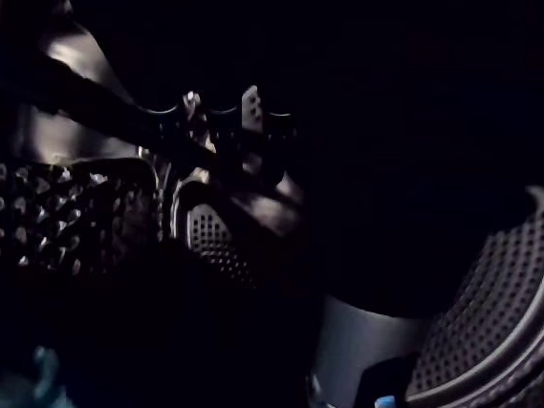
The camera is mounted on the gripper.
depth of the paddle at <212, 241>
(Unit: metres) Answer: 0.508 m
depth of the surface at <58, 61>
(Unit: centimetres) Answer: 10.1 cm
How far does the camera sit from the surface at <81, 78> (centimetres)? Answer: 10.6 cm
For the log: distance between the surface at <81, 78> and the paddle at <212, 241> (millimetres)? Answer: 418 mm
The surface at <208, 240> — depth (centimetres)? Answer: 51.0 cm
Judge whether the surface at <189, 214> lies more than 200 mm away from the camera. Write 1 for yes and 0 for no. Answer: 1
